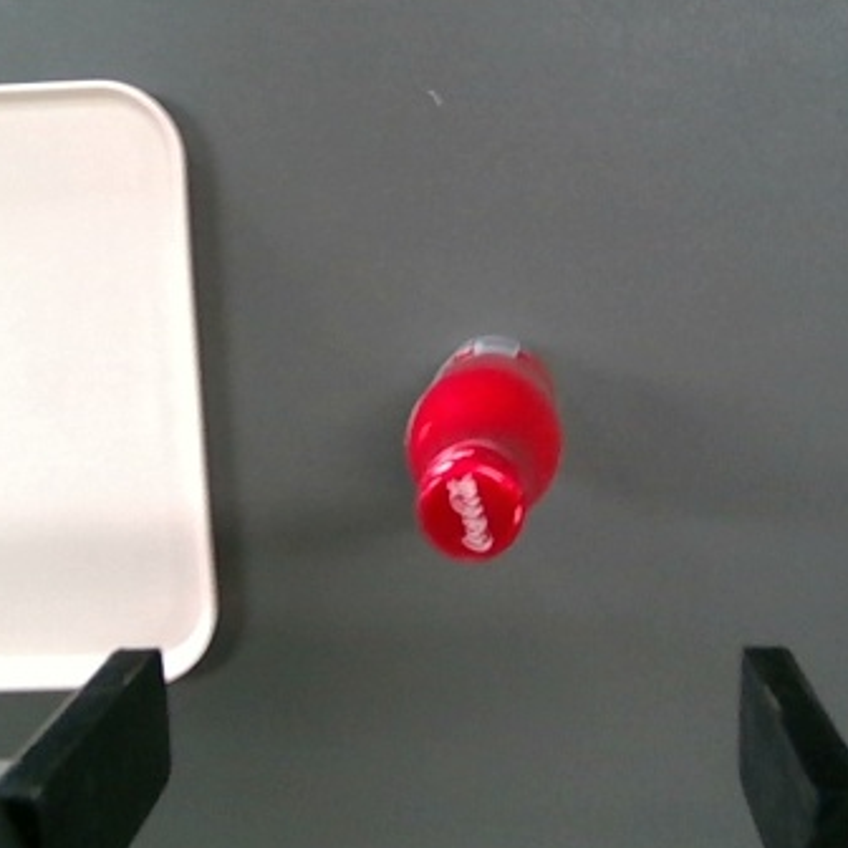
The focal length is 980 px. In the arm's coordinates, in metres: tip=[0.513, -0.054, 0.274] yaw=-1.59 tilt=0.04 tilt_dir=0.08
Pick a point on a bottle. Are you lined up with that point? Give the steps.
Bottle: pixel (483, 437)
Where the gripper would land: (469, 509)
Error right in the image ~ 0.003 m
Error up in the image ~ 0.014 m
Image right, in the arm's axes = (cos(yaw), sin(yaw)) = (cos(-1.59), sin(-1.59)) = (-0.019, -1.000)
Image up, in the arm's axes = (-sin(yaw), cos(yaw)) = (1.000, -0.019)
Move = error right * image right + error up * image up = 0.003 * (-0.019, -1.000) + 0.014 * (1.000, -0.019) = (0.014, -0.003) m
Target = tip + move = (0.513, -0.054) + (0.014, -0.003) = (0.527, -0.057) m
Length of the move = sqrt(0.014**2 + (-0.003)**2) = 0.014 m
Lined up (within 0.02 m)? 0.014 < 0.02, so yes
